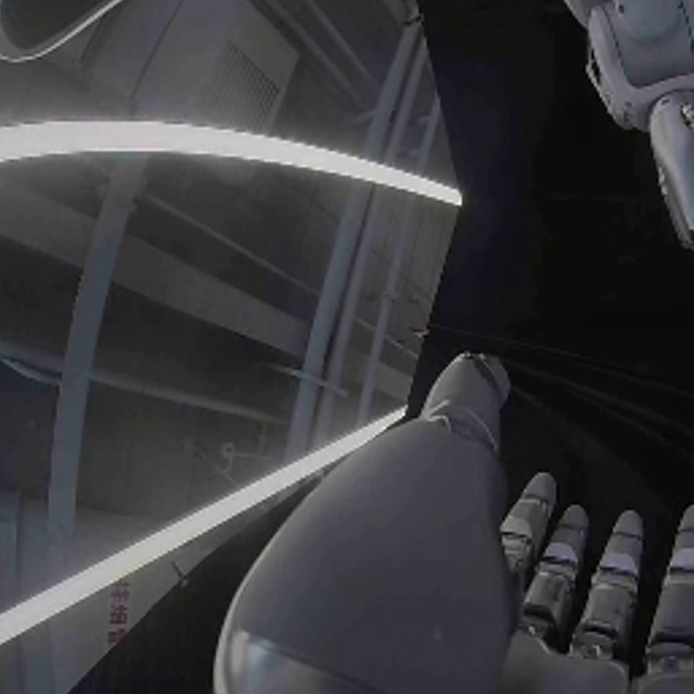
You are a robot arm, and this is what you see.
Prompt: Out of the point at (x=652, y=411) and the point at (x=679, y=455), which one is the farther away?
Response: The point at (x=652, y=411)

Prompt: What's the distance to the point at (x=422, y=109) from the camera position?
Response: About 3.07m

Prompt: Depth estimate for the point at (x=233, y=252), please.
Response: About 2.30m

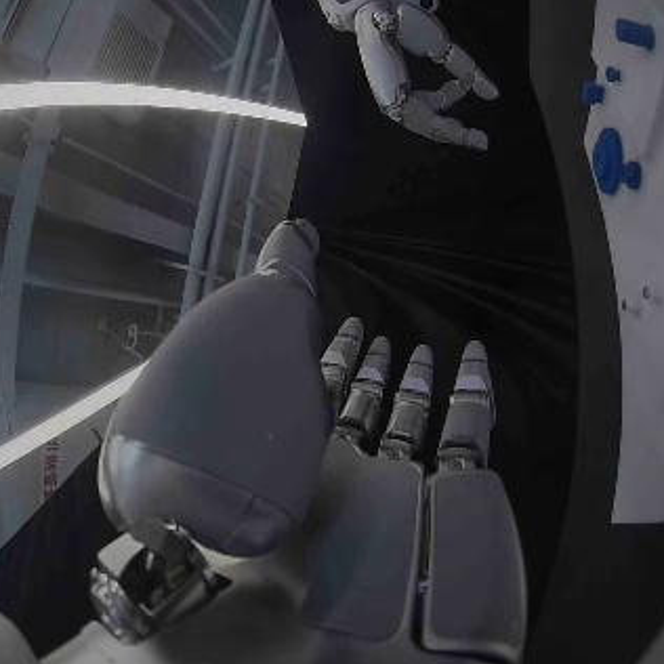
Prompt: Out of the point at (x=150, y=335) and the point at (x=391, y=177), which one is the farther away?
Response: The point at (x=150, y=335)

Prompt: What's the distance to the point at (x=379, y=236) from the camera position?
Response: About 1.20m

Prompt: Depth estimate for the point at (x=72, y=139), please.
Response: About 1.22m

